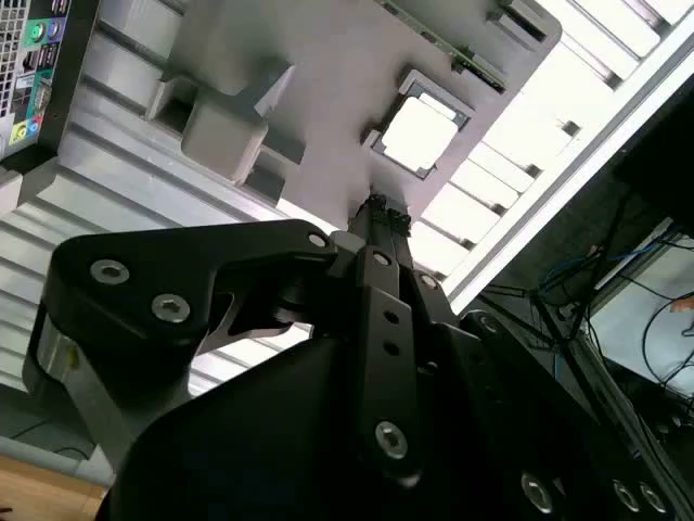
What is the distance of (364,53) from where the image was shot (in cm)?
28.9

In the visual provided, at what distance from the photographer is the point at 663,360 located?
1434mm

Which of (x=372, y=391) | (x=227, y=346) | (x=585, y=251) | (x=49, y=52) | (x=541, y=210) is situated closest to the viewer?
(x=372, y=391)

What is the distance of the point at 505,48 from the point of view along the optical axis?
28.4cm

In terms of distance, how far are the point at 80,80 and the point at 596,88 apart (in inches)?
14.56

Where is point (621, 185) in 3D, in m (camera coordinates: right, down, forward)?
(0.805, -0.214, 1.239)

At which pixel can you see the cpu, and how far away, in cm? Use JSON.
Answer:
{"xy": [421, 135], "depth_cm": 30.3}

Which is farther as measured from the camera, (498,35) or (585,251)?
(585,251)

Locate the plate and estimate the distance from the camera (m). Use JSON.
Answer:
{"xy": [325, 98], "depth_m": 0.304}

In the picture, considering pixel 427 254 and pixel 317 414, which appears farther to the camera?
pixel 427 254

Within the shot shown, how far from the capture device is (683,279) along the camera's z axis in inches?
49.01

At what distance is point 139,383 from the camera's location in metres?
0.069

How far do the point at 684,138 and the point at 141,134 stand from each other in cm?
128.7

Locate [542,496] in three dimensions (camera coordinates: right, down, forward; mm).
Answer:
(30, 37, 65)

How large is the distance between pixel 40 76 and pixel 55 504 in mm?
874

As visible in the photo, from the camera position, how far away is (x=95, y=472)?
844 mm

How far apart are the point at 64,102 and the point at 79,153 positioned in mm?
48

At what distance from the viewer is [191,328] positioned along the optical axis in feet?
0.235

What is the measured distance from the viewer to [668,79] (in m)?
0.298
